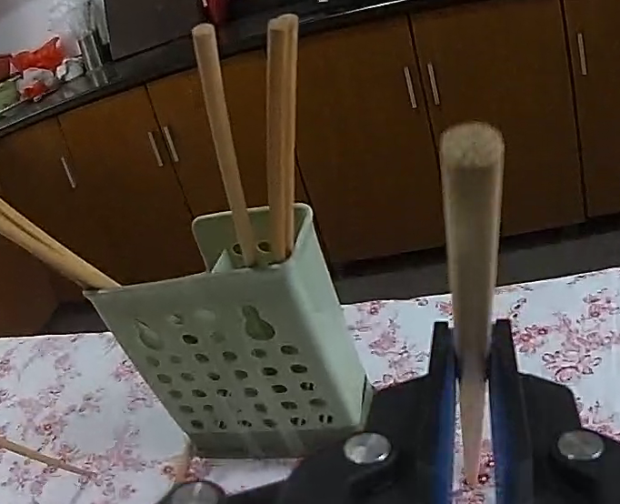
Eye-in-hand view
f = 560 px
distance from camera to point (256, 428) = 338 mm
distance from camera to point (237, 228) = 245 mm
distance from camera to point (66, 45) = 2042 mm
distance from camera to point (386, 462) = 78 mm
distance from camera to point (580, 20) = 1158 mm
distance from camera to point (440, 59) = 1299 mm
